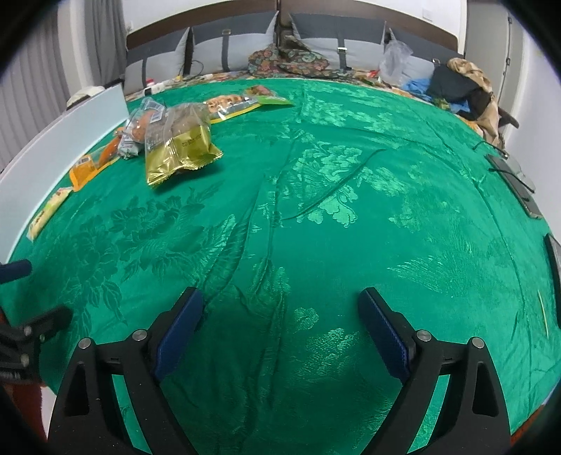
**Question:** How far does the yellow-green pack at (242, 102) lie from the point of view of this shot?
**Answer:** approximately 29.2cm

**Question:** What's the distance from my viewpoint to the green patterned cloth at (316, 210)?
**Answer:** approximately 15.9cm

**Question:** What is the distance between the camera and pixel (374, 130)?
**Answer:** approximately 25.7cm

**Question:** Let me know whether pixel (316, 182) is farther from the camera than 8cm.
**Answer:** yes

